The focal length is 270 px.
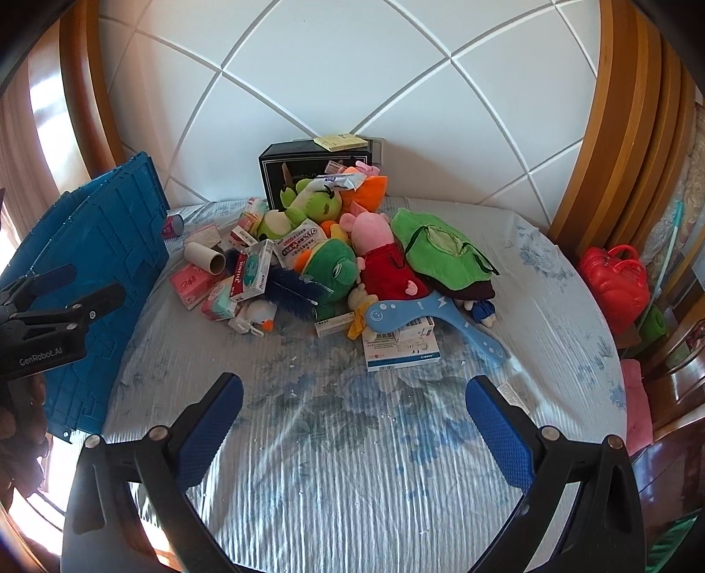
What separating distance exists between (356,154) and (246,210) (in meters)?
0.286

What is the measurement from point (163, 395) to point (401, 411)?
0.427 m

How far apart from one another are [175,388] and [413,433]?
1.381ft

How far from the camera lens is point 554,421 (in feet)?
1.115

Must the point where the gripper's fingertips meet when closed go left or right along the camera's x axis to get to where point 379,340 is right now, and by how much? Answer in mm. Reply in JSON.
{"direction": "right", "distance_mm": 44}

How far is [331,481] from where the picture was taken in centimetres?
31.9

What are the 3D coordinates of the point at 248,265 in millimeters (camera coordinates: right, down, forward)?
(-186, -60, 459)

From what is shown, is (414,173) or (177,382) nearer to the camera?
(177,382)

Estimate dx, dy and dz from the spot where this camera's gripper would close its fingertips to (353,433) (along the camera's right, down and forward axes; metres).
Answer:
(0.001, 0.163, 0.237)

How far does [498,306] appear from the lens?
0.507 meters

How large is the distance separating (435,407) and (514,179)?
739mm

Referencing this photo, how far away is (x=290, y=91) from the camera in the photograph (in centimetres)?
55.5

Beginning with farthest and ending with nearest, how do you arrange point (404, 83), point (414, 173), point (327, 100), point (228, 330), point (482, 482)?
point (414, 173)
point (327, 100)
point (404, 83)
point (228, 330)
point (482, 482)

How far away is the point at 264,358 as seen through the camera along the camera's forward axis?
1.473 feet

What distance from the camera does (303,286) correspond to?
1.419 ft

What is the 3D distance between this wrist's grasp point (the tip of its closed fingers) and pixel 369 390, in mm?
303

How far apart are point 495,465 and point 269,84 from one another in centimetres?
96.4

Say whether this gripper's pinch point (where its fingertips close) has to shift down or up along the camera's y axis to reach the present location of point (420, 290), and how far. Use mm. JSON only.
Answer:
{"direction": "up", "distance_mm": 50}

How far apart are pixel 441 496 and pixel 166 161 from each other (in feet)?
3.803

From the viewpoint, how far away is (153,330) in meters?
0.481

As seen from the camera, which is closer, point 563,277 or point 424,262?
point 424,262

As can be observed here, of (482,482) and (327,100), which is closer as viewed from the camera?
(482,482)

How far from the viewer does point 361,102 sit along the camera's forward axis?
22.81 inches

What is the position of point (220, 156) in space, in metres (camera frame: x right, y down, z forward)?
(-0.420, -0.451, 0.700)

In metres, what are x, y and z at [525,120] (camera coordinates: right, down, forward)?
(0.497, -0.511, 0.535)

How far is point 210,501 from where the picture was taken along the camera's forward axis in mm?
282

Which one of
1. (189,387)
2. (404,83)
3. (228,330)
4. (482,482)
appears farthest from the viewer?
(404,83)
